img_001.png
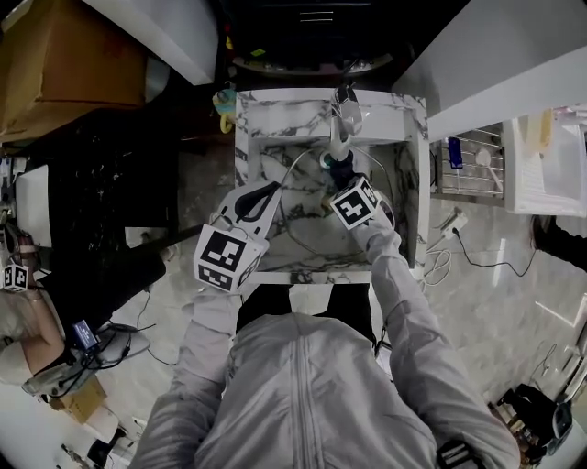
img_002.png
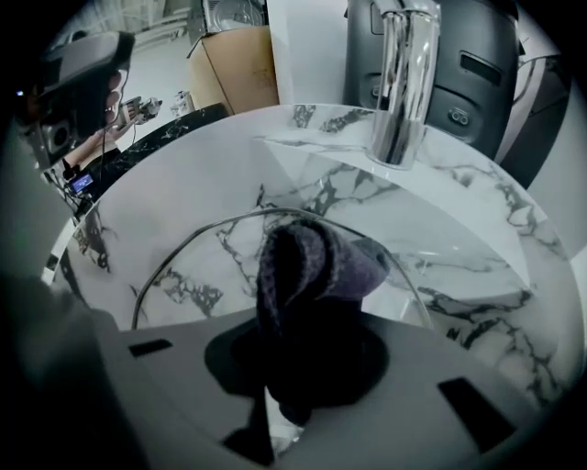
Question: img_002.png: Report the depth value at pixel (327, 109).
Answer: Roughly 152 millimetres from the viewpoint.

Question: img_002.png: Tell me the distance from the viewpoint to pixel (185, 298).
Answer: About 165 millimetres.

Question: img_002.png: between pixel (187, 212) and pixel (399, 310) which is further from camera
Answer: Pixel (187, 212) is more distant.

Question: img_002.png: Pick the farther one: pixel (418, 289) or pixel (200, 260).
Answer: My answer is pixel (200, 260).

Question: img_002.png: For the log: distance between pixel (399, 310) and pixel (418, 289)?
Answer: About 38 millimetres.

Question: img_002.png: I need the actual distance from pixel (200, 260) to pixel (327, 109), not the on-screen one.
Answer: Around 306 millimetres.

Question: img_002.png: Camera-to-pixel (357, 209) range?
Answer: It's 135 millimetres away.

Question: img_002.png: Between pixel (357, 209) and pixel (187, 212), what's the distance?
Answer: Roughly 241 millimetres in a straight line.

